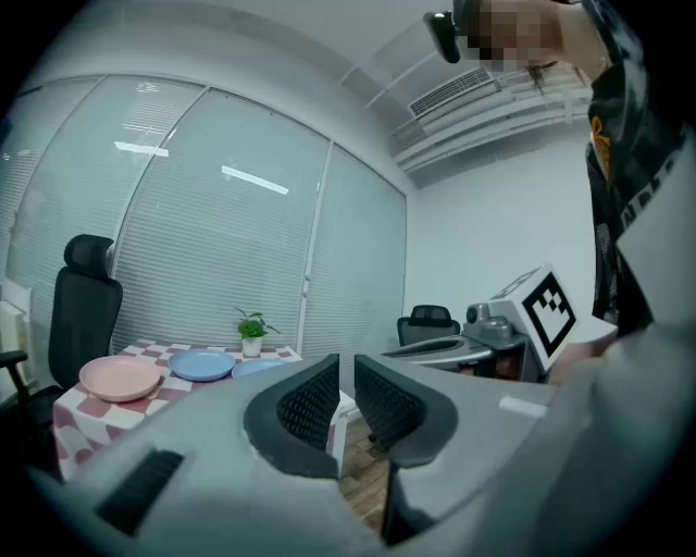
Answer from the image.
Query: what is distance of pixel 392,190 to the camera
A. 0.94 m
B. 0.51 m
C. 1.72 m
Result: C. 1.72 m
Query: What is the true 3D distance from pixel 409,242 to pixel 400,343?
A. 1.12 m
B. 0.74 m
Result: A. 1.12 m
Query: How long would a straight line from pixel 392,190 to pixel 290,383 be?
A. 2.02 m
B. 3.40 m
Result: A. 2.02 m
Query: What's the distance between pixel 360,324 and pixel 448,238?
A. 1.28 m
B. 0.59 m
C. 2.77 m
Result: A. 1.28 m
